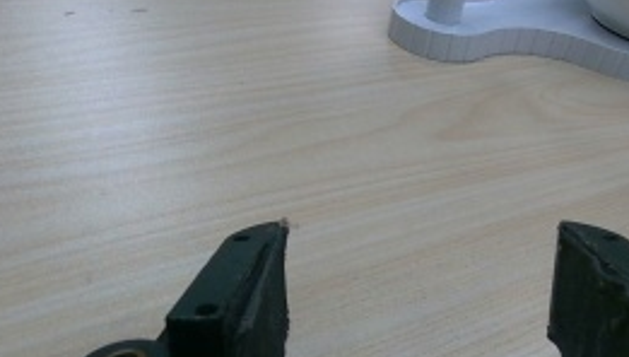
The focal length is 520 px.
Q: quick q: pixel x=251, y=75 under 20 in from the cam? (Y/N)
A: Y
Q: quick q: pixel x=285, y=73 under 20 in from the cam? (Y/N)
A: Y
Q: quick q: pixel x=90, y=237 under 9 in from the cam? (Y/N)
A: Y
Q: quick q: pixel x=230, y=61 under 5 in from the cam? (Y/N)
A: N
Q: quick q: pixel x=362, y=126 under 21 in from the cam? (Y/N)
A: Y
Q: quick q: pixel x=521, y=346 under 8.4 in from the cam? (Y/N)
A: Y
